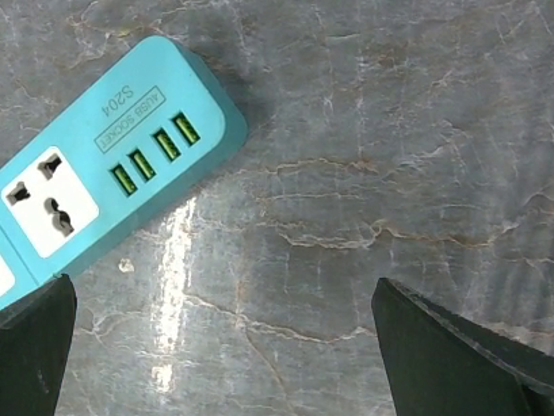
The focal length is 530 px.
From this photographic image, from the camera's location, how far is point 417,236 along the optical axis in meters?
0.21

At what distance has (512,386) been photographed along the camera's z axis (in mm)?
81

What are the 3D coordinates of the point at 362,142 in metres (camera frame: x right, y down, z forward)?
(0.033, -0.025, 0.211)

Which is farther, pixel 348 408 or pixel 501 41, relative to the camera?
pixel 348 408

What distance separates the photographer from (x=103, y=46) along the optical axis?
8.91 inches

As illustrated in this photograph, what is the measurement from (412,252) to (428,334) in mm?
102

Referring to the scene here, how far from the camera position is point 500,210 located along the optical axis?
204 millimetres

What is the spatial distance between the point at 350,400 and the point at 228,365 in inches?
2.09

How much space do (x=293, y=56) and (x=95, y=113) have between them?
0.265 ft

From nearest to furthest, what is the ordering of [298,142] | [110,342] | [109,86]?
[109,86] → [298,142] → [110,342]

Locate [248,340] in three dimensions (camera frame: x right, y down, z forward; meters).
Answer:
(-0.012, 0.057, 0.225)

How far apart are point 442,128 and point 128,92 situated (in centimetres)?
11.9

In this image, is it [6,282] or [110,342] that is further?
[110,342]

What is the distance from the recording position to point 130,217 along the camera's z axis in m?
0.20

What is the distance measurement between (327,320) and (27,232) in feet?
0.42

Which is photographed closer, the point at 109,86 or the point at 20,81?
the point at 109,86

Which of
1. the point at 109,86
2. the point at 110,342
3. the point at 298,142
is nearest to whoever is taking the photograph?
the point at 109,86

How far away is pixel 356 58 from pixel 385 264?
81 millimetres

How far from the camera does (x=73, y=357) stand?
241 mm

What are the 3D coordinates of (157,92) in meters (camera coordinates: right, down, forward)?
(-0.044, -0.042, 0.192)

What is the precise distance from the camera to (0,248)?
209mm

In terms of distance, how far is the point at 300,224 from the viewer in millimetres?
218

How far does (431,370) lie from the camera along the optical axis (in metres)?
0.11
